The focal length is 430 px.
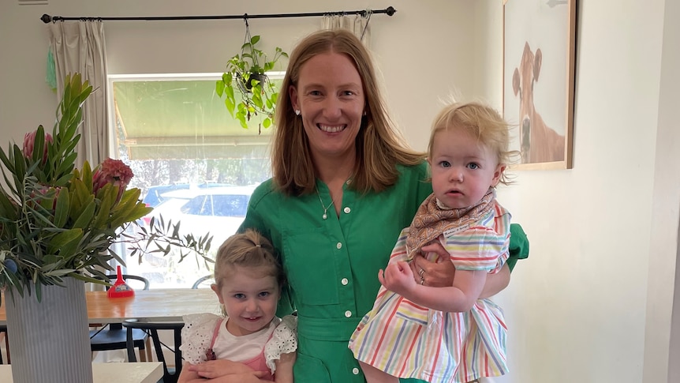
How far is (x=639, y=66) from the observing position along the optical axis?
3.51 ft

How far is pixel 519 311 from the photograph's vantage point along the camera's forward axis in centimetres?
217

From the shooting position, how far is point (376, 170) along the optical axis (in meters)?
1.12

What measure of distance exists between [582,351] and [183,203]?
3.28 m

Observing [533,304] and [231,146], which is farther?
[231,146]

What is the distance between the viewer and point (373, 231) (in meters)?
1.09

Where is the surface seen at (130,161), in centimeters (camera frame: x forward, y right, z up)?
(379, -186, 27)

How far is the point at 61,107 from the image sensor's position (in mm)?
768

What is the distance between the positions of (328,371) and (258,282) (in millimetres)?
293

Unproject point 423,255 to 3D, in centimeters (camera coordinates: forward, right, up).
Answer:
(101, 20, -15)

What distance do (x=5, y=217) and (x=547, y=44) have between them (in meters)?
1.86

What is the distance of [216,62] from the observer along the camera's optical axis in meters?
3.45

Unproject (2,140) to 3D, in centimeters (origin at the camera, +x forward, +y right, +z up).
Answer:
(362, -286, 44)

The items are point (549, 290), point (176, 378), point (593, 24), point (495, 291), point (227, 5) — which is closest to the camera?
point (495, 291)

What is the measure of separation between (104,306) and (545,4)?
9.30 feet

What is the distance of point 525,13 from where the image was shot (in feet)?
6.77

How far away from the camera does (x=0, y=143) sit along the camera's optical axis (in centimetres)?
360

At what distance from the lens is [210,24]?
134 inches

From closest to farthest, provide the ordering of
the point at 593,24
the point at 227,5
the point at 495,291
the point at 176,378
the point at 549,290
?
the point at 495,291 < the point at 593,24 < the point at 549,290 < the point at 176,378 < the point at 227,5

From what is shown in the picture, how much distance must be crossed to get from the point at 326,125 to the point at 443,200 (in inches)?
13.6

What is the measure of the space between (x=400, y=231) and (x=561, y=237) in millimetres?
859

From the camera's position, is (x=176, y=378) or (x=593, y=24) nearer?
(x=593, y=24)

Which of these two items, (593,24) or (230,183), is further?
(230,183)
